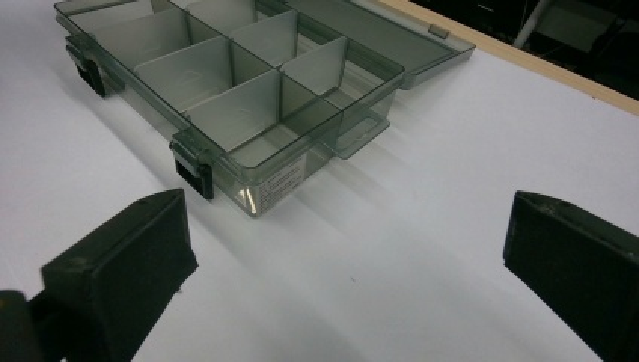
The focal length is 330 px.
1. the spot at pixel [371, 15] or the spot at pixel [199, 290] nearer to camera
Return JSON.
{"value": "spot at pixel [199, 290]"}
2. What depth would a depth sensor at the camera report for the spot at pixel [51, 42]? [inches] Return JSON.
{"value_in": 10}
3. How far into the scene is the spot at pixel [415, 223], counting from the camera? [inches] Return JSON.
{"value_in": 7}
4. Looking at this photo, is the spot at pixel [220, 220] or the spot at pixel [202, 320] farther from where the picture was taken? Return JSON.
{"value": "spot at pixel [220, 220]"}
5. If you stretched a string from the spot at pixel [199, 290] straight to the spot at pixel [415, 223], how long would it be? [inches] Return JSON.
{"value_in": 5}
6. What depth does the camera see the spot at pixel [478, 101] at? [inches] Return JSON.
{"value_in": 10}
